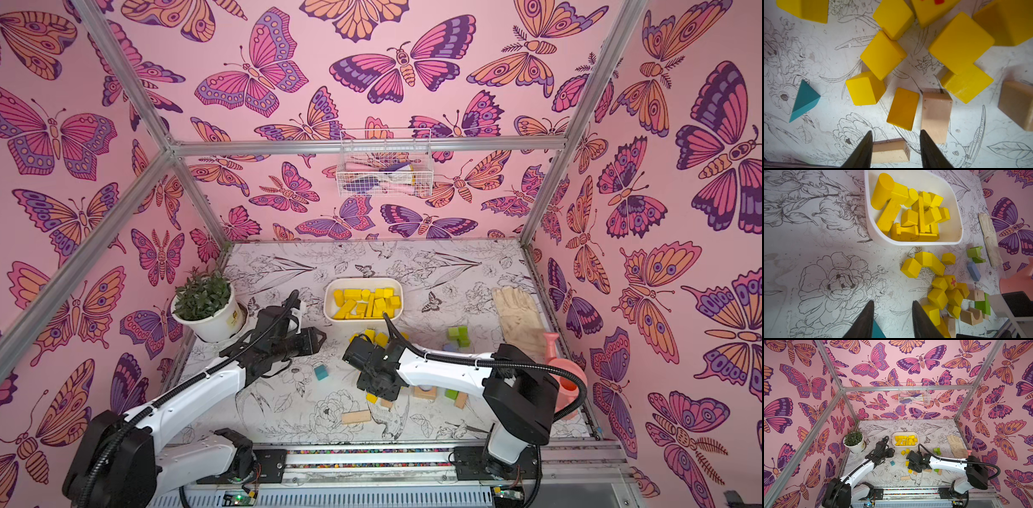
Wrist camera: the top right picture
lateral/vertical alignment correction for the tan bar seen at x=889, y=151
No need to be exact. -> left 1 centimeter and down 7 centimeters
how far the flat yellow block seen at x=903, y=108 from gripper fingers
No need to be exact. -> approximately 3 centimeters
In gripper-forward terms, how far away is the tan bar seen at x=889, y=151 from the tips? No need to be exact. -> approximately 2 centimeters
